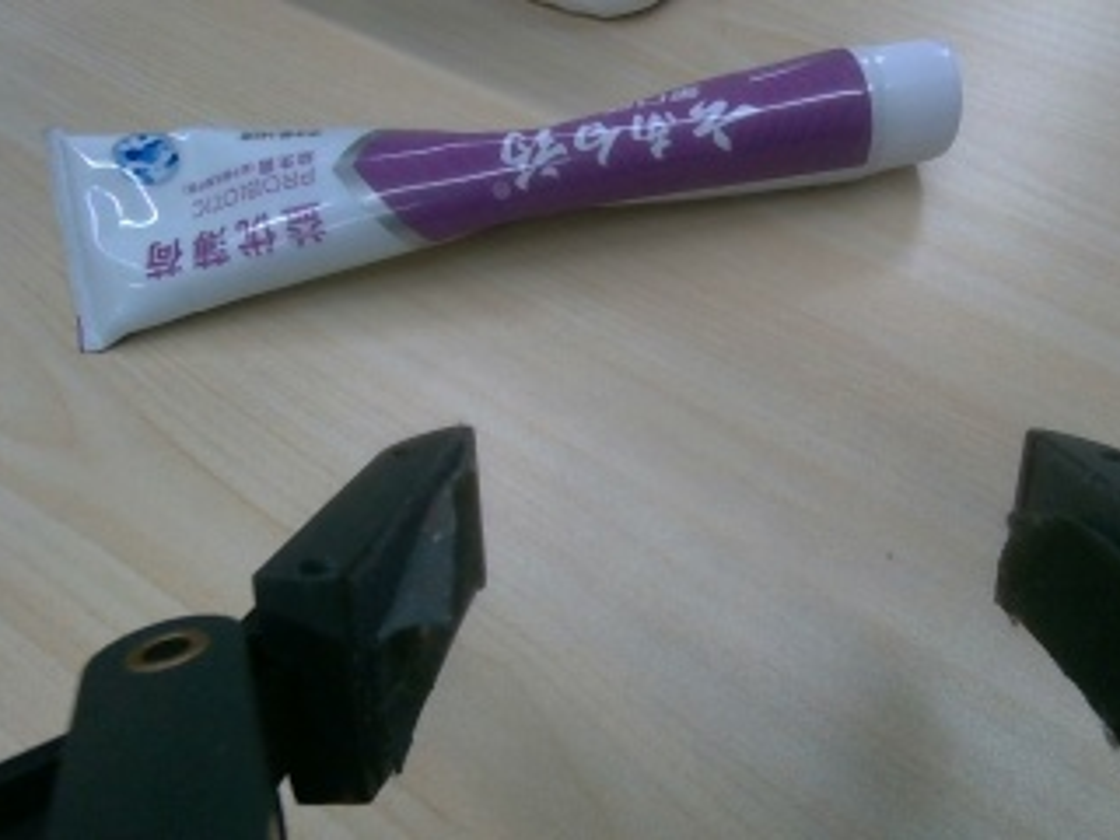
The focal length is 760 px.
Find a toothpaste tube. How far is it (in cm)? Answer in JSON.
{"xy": [215, 215], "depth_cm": 15.5}
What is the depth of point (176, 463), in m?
0.148
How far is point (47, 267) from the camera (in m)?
0.174
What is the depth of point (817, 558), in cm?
13.9
